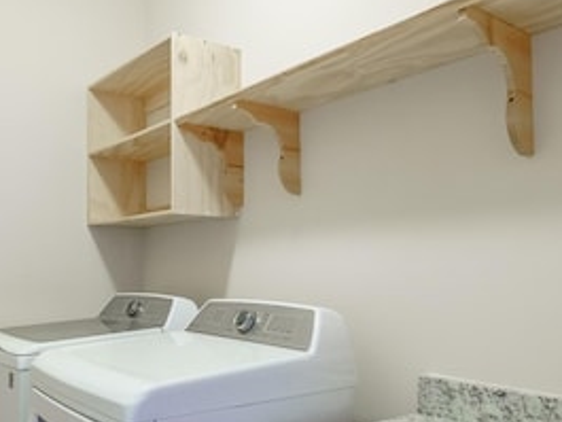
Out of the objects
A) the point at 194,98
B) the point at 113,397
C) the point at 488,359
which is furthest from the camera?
the point at 194,98

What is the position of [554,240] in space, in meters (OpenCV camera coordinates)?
(0.59, 0.07, 1.28)

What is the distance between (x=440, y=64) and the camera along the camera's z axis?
152cm

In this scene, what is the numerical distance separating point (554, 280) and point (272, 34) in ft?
4.14

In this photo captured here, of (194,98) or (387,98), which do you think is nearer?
(387,98)

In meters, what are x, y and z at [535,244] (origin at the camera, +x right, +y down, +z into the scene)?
(0.56, 0.08, 1.31)

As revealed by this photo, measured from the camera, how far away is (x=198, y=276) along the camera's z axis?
2333 mm

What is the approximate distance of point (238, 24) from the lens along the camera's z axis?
2.22 m

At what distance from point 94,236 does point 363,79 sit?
150cm

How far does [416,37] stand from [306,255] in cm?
77

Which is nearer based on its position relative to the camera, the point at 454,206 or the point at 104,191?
the point at 454,206

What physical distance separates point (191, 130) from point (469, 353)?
118 cm

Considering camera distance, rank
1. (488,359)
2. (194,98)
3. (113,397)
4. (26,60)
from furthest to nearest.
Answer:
(26,60) > (194,98) > (488,359) > (113,397)

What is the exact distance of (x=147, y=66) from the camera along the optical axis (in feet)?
7.43

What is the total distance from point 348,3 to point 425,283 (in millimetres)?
868

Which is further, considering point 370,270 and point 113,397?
point 370,270

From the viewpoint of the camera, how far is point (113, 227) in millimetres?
2617

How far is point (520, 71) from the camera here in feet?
4.26

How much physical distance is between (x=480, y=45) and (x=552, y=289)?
1.89 feet

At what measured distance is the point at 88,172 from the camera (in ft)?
8.30

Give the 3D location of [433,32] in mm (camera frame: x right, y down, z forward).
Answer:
(327, -380, 1321)

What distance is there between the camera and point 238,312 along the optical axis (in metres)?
1.77

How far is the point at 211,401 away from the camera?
1.19 meters
